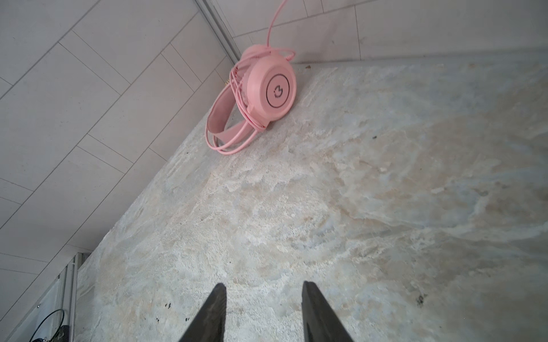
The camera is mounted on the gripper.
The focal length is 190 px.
How far in the gripper's pointing direction does the pink headphones lie beyond the fingertips in cm? Tell me briefly.
That'd be 28.7 cm.

What vertical jog, in the end effector's frame, puts the fingertips in line with the pink headphones in cm? Tell me briefly.
A correction of 8.1 cm up.

